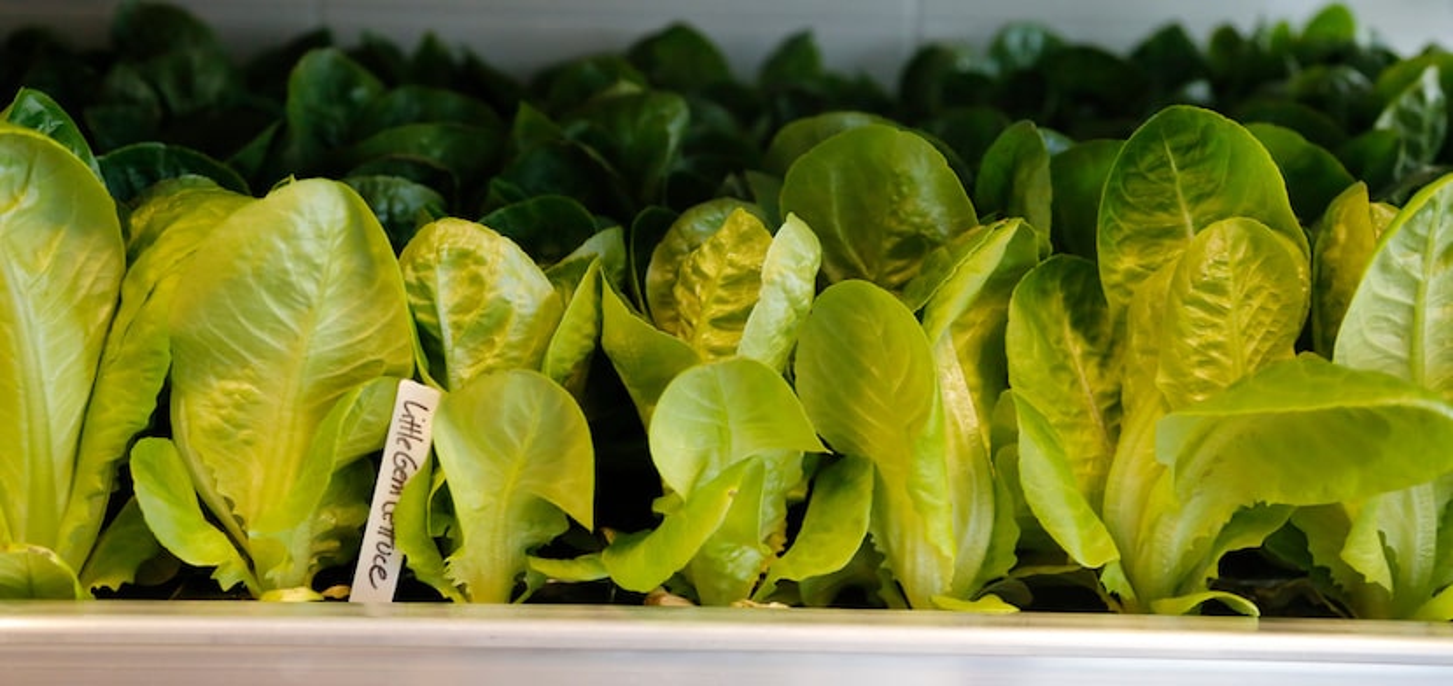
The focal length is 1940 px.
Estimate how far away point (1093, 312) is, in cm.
71.4
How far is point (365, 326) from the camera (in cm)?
66.6
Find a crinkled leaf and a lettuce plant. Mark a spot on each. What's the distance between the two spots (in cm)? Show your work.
Crinkled leaf: at (139, 343), depth ≈ 67.2 cm
Lettuce plant: at (275, 389), depth ≈ 67.2 cm
Difference in the image plane ≈ 5.0 cm
Depth difference = 67.2 - 67.2 = 0.0 cm
Total distance = √(difference in the image plane² + depth difference²) = √(5.0² + 0.0²) = 5.0 cm
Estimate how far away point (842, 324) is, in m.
0.657
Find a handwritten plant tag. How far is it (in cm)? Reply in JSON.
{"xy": [391, 489], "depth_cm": 67.0}
